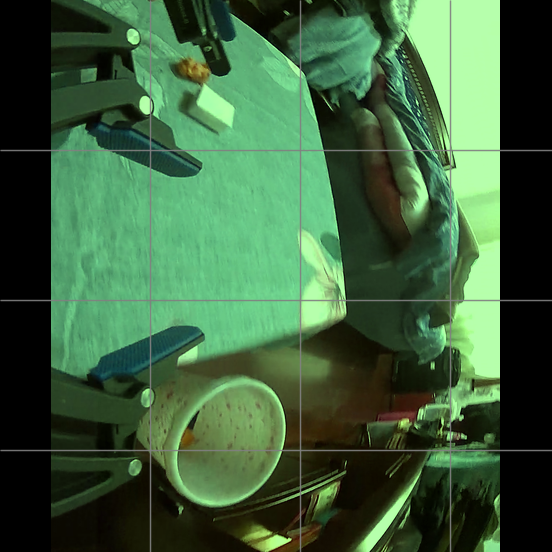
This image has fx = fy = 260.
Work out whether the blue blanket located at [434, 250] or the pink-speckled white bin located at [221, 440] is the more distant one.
Between the pink-speckled white bin located at [221, 440] and the blue blanket located at [434, 250], the one that lies farther from the camera is the blue blanket.
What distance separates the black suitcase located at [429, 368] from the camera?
Seen from the camera, the black suitcase located at [429, 368] lies at a depth of 216.3 cm.
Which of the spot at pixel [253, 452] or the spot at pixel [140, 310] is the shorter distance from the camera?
In this photo, of the spot at pixel [253, 452] and the spot at pixel [140, 310], the one closer to the camera is the spot at pixel [140, 310].
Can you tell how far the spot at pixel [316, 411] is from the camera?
From where the picture was taken, the spot at pixel [316, 411] is about 129.7 cm away.
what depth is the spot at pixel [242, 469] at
In this image, the depth of the spot at pixel [242, 469] is roughly 36.7 cm.
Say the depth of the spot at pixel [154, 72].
The depth of the spot at pixel [154, 72] is 18.6 cm.
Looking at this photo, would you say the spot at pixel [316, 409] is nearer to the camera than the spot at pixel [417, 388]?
Yes
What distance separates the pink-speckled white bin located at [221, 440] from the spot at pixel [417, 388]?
As the crow flies, the pink-speckled white bin located at [221, 440] to the spot at pixel [417, 388] is 247.9 cm.
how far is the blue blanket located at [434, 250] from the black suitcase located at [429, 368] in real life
From the black suitcase located at [429, 368] to the blue blanket located at [434, 250] it is 222.2 cm.
